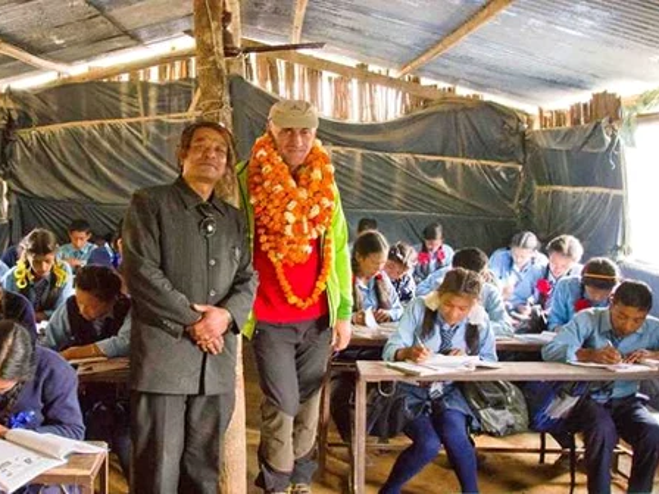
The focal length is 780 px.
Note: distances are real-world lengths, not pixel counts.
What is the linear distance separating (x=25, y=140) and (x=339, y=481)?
676 centimetres

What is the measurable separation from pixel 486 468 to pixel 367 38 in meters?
4.81

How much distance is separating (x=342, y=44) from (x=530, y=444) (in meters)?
5.10

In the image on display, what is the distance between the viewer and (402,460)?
4.00 meters

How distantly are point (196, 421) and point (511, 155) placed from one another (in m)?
7.28

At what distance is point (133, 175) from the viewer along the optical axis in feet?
30.7

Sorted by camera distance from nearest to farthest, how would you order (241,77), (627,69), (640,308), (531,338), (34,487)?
(34,487)
(640,308)
(531,338)
(627,69)
(241,77)

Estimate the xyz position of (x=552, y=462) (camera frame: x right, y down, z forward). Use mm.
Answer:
(1419, 1381, 5123)

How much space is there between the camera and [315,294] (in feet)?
11.6

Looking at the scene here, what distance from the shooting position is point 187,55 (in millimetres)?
9610

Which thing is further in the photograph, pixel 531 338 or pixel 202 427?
pixel 531 338

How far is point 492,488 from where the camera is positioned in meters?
4.64

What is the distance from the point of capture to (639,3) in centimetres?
490

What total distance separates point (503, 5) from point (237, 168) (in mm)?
2983

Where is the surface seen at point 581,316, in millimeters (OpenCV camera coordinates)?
(1406, 392, 4498)

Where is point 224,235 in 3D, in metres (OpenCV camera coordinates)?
(-0.43, -0.05, 3.14)

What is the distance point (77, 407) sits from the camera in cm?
291

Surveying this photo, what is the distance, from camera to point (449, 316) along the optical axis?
428 cm

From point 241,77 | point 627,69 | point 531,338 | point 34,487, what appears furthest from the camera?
point 241,77

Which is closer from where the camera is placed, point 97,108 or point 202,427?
point 202,427

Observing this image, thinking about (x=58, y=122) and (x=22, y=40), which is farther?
(x=58, y=122)

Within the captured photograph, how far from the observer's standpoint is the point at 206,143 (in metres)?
3.06

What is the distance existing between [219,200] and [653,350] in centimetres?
262
